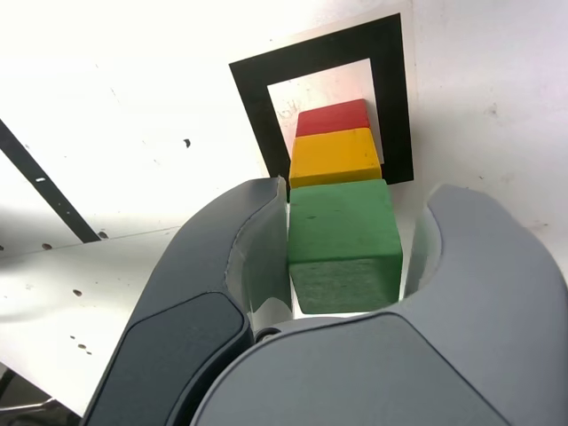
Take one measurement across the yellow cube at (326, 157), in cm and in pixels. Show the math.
Actual span ~ 3.9 cm
Edge pixels: (291, 162), (375, 152)
Span in the image = sqrt((375 - 291)**2 + (162 - 152)**2) = 85 px
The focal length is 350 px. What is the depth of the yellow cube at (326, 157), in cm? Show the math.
Depth = focal length * actual span / span in the image = 350 * 3.9 / 85 = 16.1 cm
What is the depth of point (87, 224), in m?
0.298
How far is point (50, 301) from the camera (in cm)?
37.8
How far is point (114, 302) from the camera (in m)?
0.368
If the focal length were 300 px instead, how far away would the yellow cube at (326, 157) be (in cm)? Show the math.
Depth = focal length * actual span / span in the image = 300 * 3.9 / 85 = 13.8 cm
